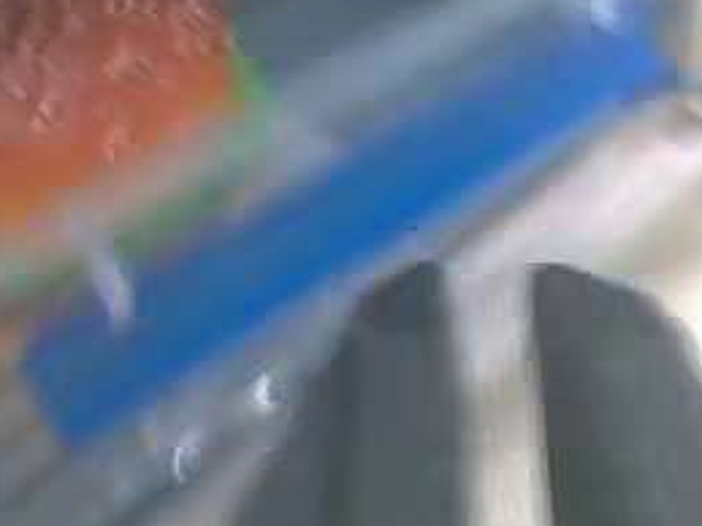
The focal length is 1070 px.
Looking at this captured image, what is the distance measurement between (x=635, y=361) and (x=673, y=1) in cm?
24.2

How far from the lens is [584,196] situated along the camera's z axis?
271mm

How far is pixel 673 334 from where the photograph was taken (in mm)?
81

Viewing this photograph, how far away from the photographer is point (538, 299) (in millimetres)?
87

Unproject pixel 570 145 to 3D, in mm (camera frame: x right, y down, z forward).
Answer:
(57, -30, 273)

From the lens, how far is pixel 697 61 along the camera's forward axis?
0.984 ft

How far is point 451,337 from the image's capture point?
3.29 inches

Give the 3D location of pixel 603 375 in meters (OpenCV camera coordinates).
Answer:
(0.018, 0.008, 0.074)

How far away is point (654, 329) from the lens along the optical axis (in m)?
0.080

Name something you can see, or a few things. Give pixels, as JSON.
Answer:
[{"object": "blue clip", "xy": [337, 215]}]

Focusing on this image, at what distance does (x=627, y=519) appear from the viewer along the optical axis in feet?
0.212

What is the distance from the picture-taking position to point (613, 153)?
11.06 inches
